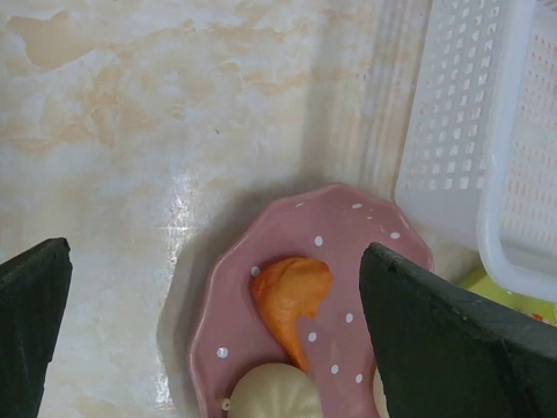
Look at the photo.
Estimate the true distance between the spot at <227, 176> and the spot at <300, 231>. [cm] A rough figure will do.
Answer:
About 6 centimeters.
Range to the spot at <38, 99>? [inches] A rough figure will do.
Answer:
Roughly 9 inches.
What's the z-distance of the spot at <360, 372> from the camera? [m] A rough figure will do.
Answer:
Roughly 0.36 meters.
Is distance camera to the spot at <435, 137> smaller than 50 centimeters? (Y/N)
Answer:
Y
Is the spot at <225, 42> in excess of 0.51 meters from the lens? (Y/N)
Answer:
N
